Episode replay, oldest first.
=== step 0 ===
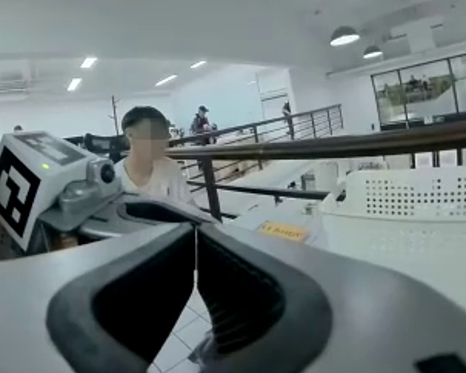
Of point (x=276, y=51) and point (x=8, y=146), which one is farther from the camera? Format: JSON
{"result": "point (x=276, y=51)"}

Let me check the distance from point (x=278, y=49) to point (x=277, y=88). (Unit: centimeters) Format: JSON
{"result_cm": 105}

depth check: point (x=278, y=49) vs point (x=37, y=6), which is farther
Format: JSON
{"result": "point (x=278, y=49)"}

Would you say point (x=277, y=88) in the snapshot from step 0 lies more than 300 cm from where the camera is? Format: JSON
{"result": true}

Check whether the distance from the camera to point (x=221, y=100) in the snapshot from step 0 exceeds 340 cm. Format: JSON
{"result": true}

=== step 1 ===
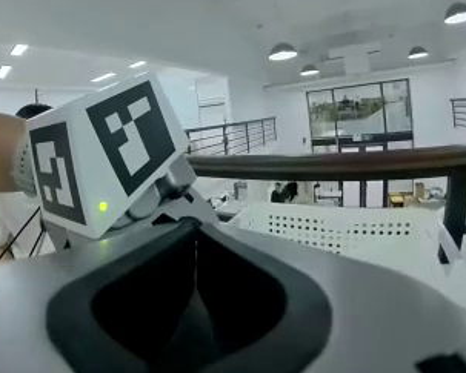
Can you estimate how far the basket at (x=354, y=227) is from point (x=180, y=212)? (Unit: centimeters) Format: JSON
{"result_cm": 40}

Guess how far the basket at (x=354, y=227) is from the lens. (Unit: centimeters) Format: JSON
{"result_cm": 46}

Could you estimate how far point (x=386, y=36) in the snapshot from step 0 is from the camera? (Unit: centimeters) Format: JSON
{"result_cm": 488}

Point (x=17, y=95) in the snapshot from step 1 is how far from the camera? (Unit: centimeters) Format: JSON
{"result_cm": 436}

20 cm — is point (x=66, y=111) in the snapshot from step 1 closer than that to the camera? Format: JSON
{"result": true}

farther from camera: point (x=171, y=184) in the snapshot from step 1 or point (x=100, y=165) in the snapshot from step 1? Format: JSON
{"result": "point (x=171, y=184) in the snapshot from step 1"}

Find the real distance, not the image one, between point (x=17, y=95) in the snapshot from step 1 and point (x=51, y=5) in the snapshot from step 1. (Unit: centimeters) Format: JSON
{"result_cm": 454}

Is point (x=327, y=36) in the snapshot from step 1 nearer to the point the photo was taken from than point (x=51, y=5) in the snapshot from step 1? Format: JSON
{"result": false}

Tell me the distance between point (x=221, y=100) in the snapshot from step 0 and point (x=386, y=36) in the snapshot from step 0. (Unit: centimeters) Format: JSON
{"result_cm": 490}

